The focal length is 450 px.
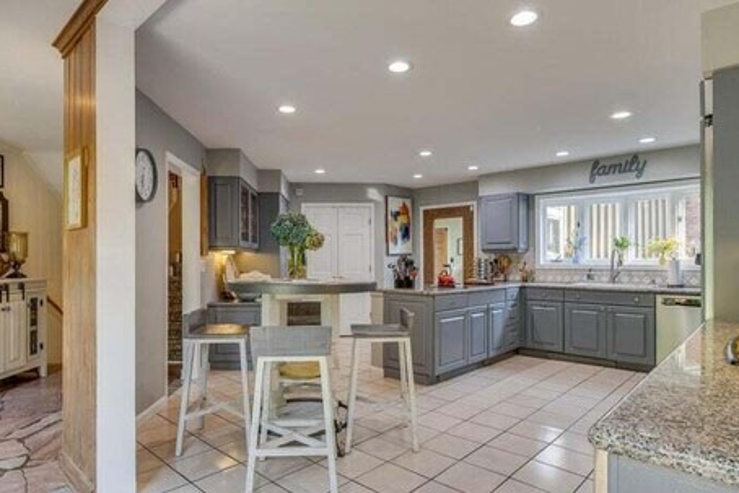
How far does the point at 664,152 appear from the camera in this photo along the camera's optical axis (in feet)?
16.8

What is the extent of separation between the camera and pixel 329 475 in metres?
2.30

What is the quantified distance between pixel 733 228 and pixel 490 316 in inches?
116

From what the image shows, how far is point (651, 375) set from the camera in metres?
1.24

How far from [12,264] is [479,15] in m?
4.65

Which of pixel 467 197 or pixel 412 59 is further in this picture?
pixel 467 197

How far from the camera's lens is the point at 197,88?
320cm

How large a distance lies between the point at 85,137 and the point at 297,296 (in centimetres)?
136

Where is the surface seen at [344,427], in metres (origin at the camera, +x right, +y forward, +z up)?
(-0.17, 2.98, -1.22)

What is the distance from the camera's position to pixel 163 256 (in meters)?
3.65

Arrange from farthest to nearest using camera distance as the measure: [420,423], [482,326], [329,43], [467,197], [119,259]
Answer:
[467,197] → [482,326] → [420,423] → [329,43] → [119,259]

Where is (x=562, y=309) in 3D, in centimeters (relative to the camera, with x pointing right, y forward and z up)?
(223, 527, -75)

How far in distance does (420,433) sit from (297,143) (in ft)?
10.4

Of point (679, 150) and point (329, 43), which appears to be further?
point (679, 150)

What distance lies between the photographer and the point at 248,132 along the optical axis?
4342mm

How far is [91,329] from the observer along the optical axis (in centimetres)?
211

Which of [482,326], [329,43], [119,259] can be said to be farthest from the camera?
[482,326]

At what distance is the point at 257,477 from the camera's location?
7.83 ft

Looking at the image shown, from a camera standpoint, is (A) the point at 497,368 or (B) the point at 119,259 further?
(A) the point at 497,368

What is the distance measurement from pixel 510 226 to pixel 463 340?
2178mm

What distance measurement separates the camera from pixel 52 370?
4761 millimetres

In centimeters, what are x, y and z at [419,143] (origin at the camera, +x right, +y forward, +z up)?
(53, 492, 109)

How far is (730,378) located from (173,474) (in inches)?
99.8
